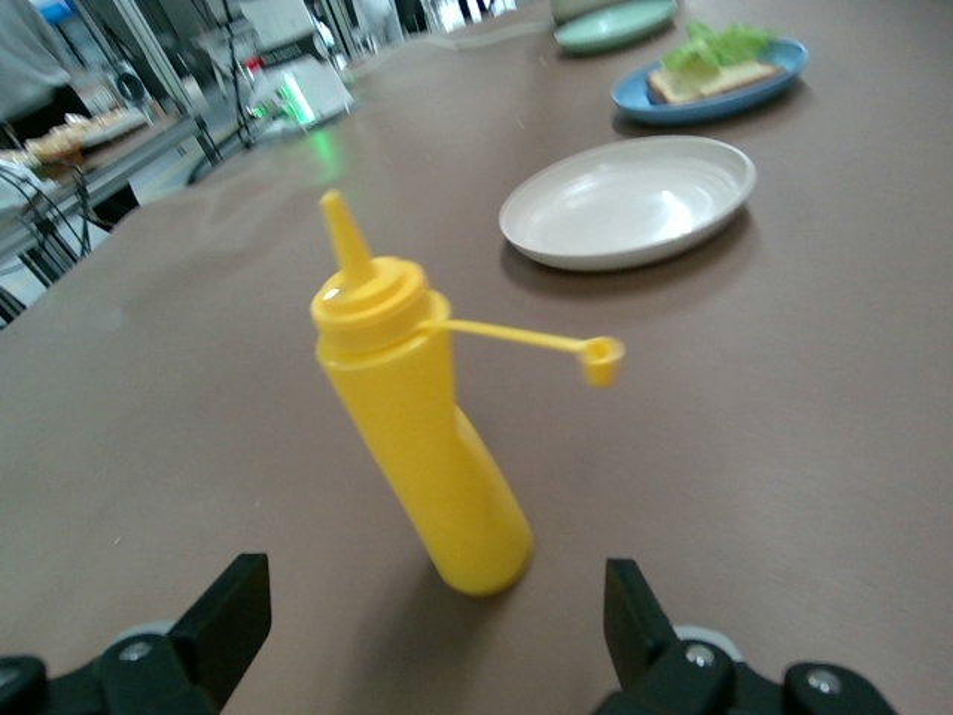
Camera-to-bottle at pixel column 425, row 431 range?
It's 7.7 inches away.

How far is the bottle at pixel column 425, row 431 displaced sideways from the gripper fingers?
From here, 0.3 inches left.

